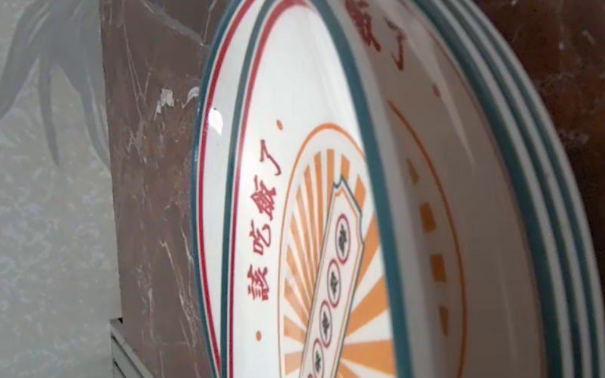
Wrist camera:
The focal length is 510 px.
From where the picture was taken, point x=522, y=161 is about 9.3 cm away.
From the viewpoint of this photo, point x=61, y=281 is 66.8 cm away.
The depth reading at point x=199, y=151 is 24.3 cm.
